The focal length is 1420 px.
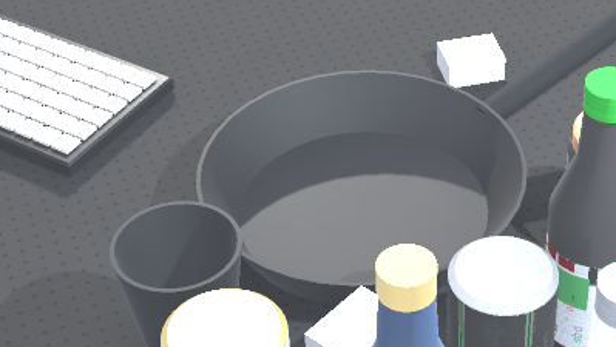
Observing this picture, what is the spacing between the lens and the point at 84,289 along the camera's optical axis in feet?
3.333

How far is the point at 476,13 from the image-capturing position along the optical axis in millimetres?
1253

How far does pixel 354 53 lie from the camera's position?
3.989 feet

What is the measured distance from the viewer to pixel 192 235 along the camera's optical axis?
37.56 inches

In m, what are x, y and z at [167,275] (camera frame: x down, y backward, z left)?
(0.069, -0.968, 0.095)

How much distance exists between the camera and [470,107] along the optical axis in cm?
108.7

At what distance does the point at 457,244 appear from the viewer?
40.26 inches

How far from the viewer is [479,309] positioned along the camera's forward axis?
2.676 feet

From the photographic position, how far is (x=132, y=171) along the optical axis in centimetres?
111.1

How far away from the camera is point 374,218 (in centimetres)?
104.9
